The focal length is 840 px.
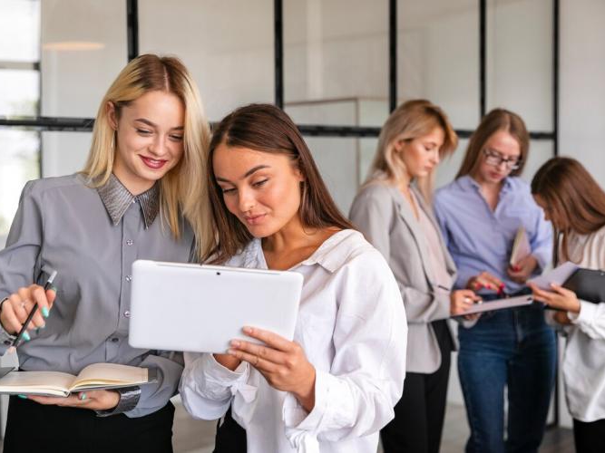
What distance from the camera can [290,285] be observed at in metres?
1.40

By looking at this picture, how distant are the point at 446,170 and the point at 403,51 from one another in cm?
70

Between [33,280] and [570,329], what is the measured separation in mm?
1979

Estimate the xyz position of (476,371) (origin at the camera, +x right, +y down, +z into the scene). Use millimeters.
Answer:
(707, 591, 3400)

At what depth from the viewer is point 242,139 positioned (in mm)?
1681

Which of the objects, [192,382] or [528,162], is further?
[528,162]

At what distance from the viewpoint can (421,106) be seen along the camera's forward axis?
121 inches

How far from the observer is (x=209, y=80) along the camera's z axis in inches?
127

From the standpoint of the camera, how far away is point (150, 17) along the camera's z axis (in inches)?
119

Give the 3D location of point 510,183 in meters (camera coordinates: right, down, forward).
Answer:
(0.87, -0.18, 3.52)

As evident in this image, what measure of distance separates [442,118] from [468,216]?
531mm

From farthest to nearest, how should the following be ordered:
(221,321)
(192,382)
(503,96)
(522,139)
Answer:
(503,96), (522,139), (192,382), (221,321)

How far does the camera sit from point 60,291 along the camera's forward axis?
6.03ft

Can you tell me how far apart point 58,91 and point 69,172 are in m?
0.28

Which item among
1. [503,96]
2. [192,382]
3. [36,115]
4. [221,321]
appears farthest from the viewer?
[503,96]

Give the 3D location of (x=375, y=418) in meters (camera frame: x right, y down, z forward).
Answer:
(0.14, 0.36, 1.59)

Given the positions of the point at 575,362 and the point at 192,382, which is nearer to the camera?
the point at 192,382

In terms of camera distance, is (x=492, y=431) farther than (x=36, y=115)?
Yes

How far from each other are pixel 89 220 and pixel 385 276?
69cm

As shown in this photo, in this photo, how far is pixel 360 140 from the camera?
3.86 metres

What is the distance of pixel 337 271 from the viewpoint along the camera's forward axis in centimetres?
162

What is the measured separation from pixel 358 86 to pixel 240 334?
8.56 feet

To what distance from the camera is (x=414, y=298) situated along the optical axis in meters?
2.95
